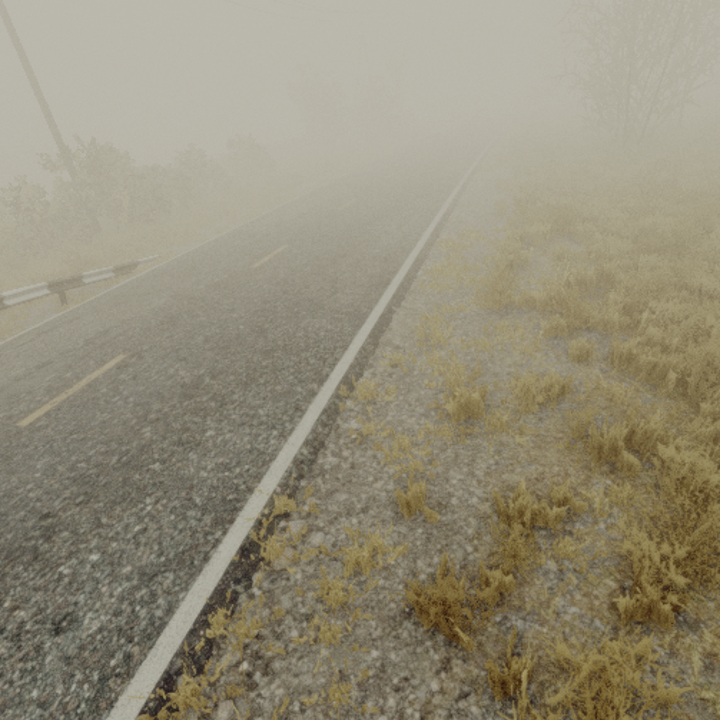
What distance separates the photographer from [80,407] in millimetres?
6042

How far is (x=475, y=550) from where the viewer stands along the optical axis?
3.65 metres

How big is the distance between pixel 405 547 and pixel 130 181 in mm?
18496

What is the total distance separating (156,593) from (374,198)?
589 inches

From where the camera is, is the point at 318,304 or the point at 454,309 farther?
the point at 318,304

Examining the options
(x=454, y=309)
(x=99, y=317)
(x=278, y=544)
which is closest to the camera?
(x=278, y=544)

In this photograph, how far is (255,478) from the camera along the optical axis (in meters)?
4.51

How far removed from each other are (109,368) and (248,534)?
4.27 metres

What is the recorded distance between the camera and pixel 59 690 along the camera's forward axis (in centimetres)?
307

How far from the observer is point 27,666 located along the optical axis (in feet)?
10.6

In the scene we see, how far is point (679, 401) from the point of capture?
4932 mm

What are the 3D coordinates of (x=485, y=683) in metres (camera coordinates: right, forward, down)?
(0.76, 2.87, 1.94)

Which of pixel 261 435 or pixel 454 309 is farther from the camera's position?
pixel 454 309

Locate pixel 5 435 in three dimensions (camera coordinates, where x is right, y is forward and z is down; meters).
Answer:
(-4.26, 5.70, 0.89)

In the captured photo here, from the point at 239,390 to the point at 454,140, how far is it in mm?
31896

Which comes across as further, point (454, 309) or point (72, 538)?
point (454, 309)

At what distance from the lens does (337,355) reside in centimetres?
643

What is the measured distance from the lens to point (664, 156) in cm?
1522

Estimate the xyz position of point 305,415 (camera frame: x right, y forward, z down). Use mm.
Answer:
(-615, 5300, 618)

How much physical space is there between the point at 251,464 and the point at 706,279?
686 centimetres

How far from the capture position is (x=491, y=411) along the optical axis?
15.8 ft

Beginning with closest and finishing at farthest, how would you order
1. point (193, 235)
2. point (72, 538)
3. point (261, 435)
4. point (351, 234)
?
point (72, 538) → point (261, 435) → point (351, 234) → point (193, 235)
